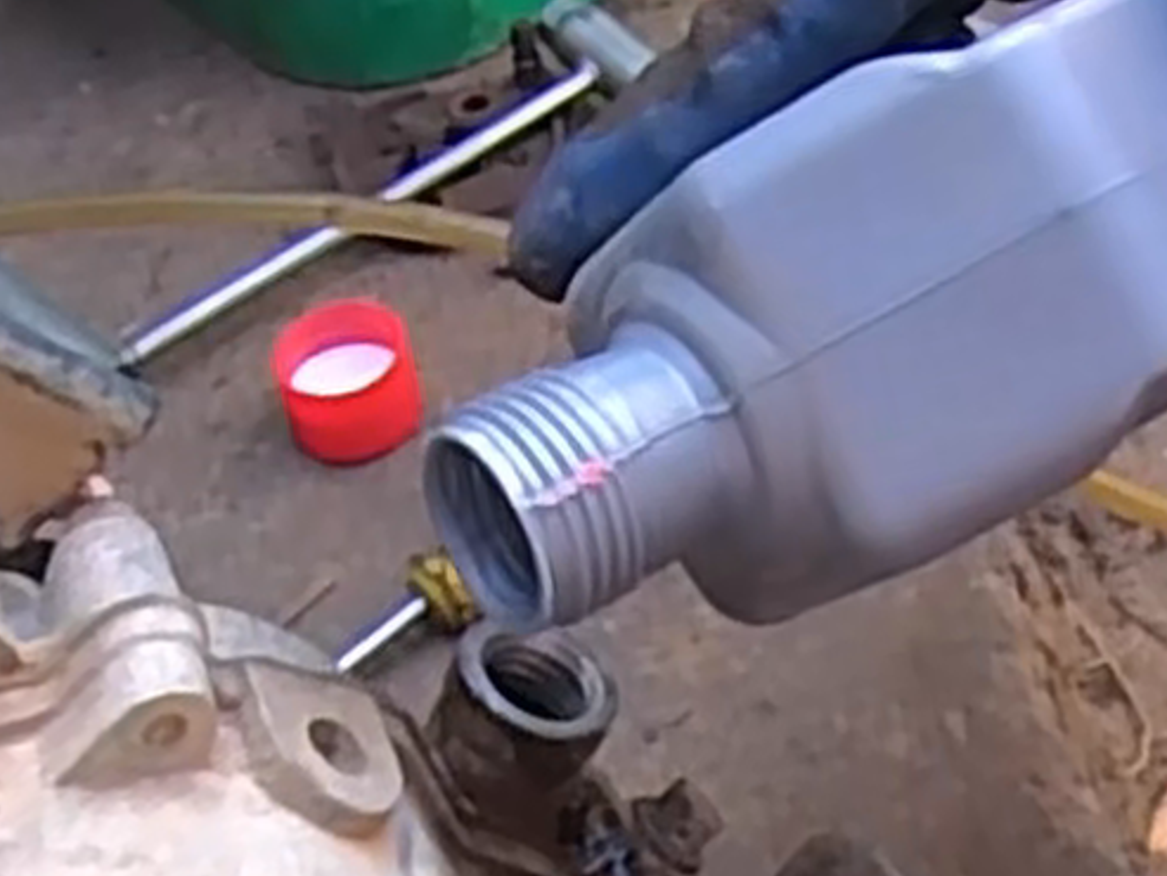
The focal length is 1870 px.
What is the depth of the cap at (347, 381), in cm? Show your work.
Edge pixels: (347, 297), (347, 467)
Physical size ≈ 4.6 cm
Size in the image = 467 - 297 = 170 px
Distance = focal length * physical size / size in the image = 1870 * 4.6 / 170 = 50.6 cm
